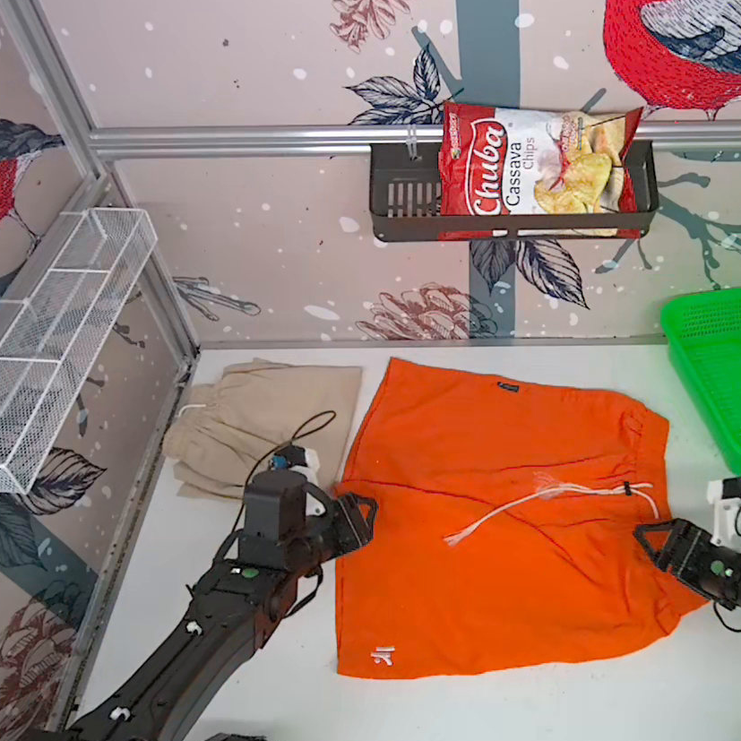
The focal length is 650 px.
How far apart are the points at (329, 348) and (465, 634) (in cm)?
62.5
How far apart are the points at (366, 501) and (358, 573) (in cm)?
15.2
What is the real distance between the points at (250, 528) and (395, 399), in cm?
50.9
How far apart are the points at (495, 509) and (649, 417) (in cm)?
32.0
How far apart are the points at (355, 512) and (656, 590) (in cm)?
43.1
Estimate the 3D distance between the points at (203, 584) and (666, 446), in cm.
74.2
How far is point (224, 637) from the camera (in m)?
0.55
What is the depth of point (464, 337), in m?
1.27
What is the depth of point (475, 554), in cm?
94.4
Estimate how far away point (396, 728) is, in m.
0.82
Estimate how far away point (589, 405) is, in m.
1.10
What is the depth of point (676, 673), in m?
0.86
